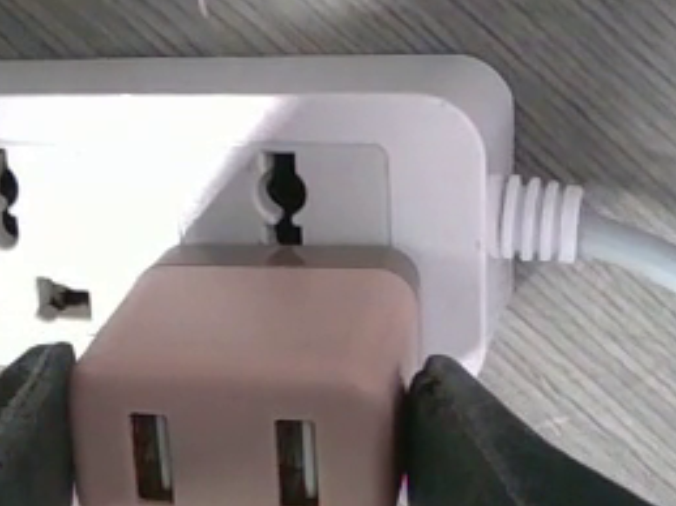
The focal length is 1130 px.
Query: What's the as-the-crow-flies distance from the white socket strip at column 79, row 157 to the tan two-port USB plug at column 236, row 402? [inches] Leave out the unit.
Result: 2.4
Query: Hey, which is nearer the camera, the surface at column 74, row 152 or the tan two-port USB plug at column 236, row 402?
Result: tan two-port USB plug at column 236, row 402
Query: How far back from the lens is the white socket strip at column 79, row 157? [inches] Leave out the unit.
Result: 6.9
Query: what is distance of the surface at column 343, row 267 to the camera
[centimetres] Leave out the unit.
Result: 16.1
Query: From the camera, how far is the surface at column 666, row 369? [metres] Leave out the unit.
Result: 0.205
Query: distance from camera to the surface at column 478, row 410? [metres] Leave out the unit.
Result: 0.119
